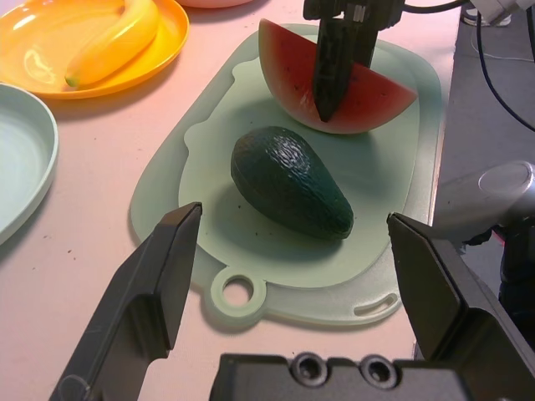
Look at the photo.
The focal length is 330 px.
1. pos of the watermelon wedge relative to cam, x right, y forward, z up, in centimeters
(7.5, 22.9, 7.2)
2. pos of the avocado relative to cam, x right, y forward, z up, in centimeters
(0.7, 17.8, 1.5)
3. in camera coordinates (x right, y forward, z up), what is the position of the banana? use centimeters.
(-13.7, 29.5, 14.1)
